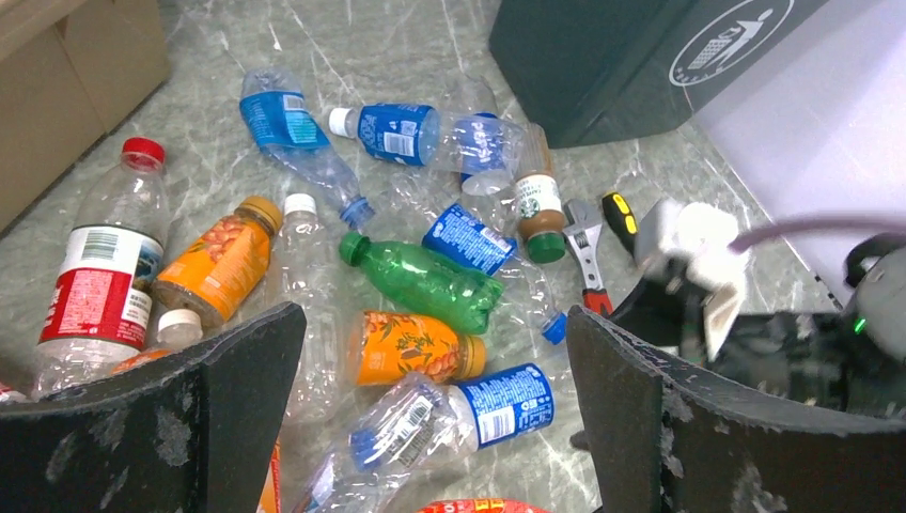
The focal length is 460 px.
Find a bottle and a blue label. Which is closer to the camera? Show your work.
Bottle: pixel (287, 134), depth: about 46.9 cm
Blue label: pixel (511, 398), depth: about 38.7 cm
Comparison: 38.7 < 46.9
Answer: blue label
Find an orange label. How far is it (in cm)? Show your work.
Pixel: (218, 269)
Edge pixels: (197, 293), (253, 222)
Apparent size = sqrt((253 - 197)^2 + (293 - 222)^2) = 90 px
Real size: about 7.6 cm
Distance = focal length * real size / apparent size = 460 * 7.6 / 90 = 38.8 cm
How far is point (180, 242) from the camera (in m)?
0.423
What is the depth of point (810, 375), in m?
0.249
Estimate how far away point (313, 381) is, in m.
0.351
